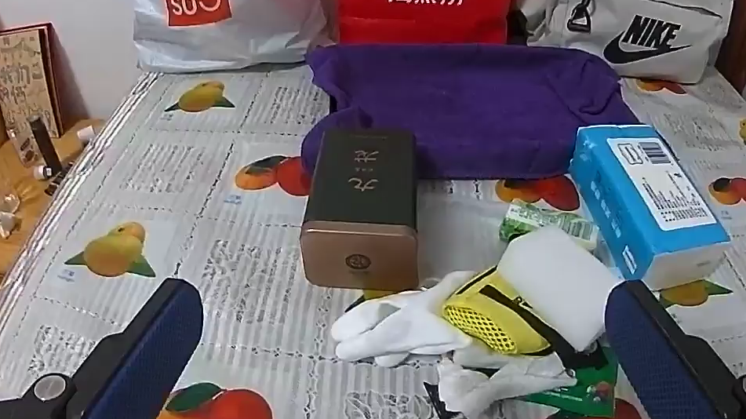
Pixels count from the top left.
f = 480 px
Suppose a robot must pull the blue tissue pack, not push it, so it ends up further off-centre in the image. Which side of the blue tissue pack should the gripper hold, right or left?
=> right
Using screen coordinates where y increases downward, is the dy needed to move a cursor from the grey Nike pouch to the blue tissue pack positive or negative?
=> positive
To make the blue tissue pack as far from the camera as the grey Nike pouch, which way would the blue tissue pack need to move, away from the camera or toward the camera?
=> away from the camera
